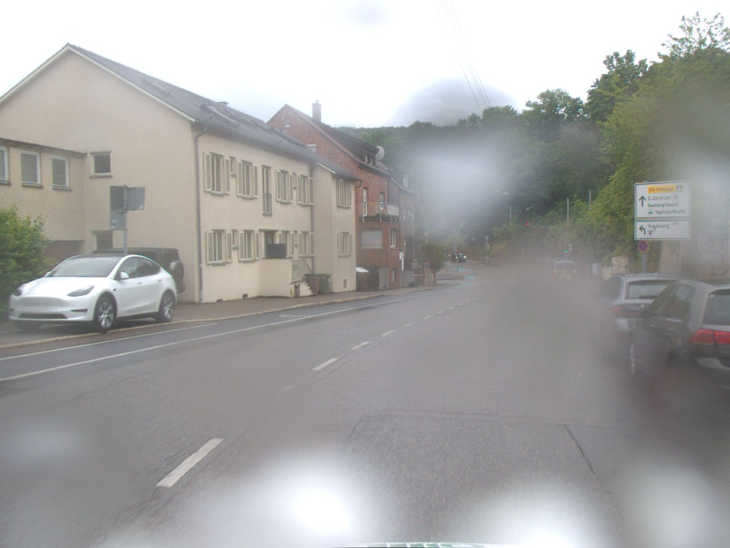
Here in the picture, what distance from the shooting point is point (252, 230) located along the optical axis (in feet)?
108

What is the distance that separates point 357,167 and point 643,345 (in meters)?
41.8

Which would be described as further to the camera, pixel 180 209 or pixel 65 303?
pixel 180 209

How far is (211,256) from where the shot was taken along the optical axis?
2852 cm

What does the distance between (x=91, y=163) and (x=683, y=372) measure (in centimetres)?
2537

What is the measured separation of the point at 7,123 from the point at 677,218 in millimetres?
25493

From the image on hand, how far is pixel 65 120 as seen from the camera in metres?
28.6

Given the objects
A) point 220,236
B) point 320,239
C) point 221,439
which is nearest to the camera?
point 221,439

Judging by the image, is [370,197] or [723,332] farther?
[370,197]

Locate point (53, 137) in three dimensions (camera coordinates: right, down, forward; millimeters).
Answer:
(-12017, -5019, 28748)

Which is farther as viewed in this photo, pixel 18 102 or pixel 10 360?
pixel 18 102

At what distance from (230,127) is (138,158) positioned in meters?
4.28

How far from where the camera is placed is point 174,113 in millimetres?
27530

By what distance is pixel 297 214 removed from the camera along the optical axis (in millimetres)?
38431

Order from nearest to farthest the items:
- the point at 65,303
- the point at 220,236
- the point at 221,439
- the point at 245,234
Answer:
1. the point at 221,439
2. the point at 65,303
3. the point at 220,236
4. the point at 245,234

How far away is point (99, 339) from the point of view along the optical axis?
48.2 ft

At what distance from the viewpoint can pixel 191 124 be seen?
27.4m

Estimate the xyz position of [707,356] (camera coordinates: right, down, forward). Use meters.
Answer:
(3.28, 0.76, 6.96)

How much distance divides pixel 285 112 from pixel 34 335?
3922cm

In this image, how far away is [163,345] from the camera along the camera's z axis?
530 inches

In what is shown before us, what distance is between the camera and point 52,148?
94.4 feet

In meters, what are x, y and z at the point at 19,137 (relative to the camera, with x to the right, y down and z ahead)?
(-13.47, -5.07, 29.12)

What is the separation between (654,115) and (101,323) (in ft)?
89.8
